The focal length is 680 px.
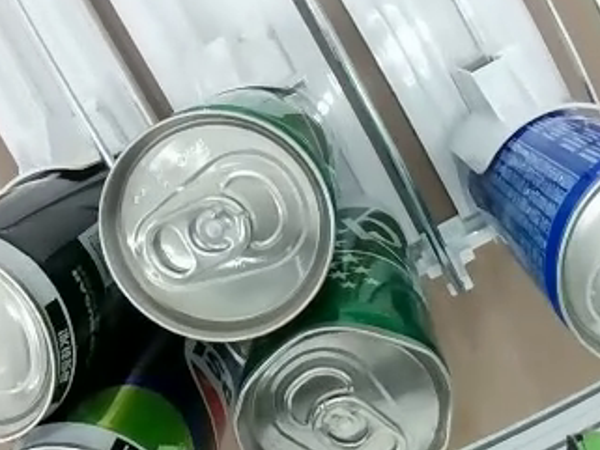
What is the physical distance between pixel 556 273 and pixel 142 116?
0.594 feet

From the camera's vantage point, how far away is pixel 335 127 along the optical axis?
26.4 centimetres

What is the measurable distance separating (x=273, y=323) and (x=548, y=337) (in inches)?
7.68

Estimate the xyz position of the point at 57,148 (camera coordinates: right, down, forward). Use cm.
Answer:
(-10.2, -3.3, 27.2)

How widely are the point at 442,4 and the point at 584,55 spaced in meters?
0.066

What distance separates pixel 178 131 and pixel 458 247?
0.172m

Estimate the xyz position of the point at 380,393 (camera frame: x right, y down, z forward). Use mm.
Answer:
(18, 38, 148)

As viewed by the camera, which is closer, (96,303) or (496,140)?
(96,303)

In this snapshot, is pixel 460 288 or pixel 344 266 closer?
pixel 344 266

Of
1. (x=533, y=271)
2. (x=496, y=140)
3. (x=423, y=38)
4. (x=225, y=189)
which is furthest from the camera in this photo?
(x=423, y=38)

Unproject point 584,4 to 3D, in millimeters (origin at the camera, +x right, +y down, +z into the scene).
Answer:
(118, -92, 256)

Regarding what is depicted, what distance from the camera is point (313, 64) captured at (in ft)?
0.849

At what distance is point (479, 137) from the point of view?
225 millimetres

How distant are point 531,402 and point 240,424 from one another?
201 millimetres

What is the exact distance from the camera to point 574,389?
11.81 inches

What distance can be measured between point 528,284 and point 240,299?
7.34 inches

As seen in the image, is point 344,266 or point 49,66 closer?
point 344,266

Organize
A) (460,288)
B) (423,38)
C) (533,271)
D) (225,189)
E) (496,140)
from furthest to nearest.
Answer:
(460,288) > (423,38) > (496,140) > (533,271) > (225,189)

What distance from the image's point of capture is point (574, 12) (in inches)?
10.13

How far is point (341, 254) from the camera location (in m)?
0.185

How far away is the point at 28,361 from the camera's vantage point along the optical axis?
0.145 metres

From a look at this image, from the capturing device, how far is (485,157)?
0.207 metres

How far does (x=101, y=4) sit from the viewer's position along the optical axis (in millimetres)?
257
